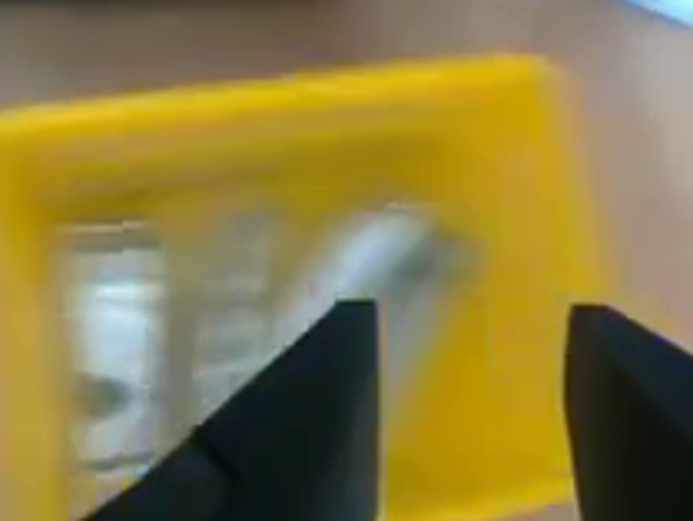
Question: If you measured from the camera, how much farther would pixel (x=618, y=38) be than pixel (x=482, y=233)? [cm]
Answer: About 7.4 cm.

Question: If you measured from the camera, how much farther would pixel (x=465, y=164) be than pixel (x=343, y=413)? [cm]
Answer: About 21.1 cm.

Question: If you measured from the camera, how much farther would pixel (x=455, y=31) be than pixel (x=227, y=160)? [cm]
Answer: About 4.6 cm.

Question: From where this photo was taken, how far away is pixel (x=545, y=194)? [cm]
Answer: About 27.3 cm.

